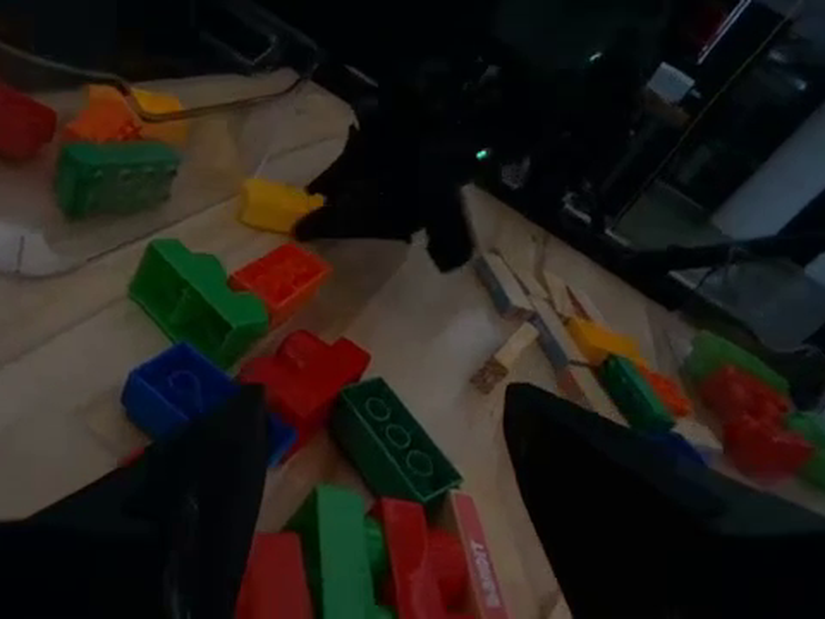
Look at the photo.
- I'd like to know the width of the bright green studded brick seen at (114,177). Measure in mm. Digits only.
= 39
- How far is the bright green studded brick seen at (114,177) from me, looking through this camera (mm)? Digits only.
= 306
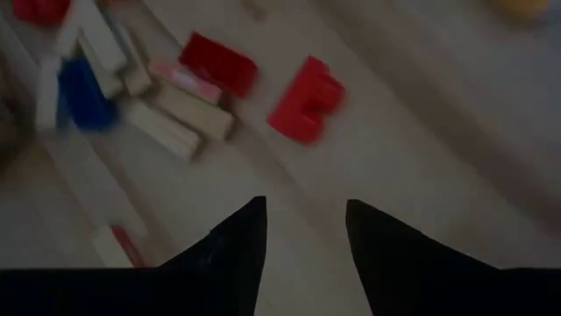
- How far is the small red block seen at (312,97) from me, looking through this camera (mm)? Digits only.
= 221
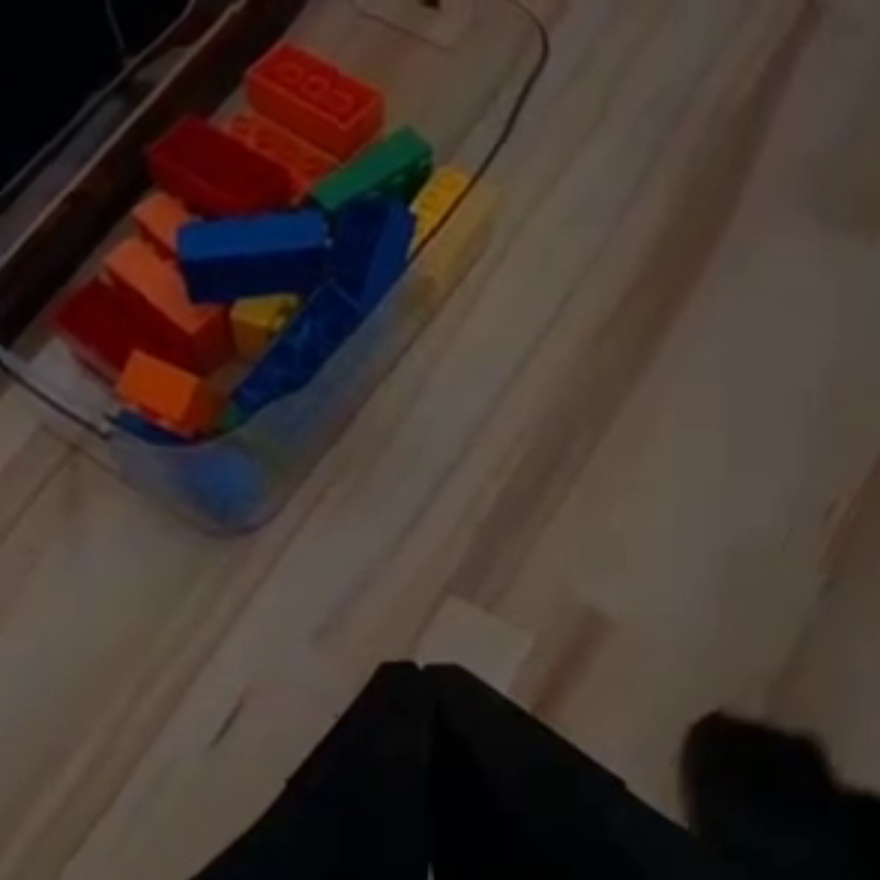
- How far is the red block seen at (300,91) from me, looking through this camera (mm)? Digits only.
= 506
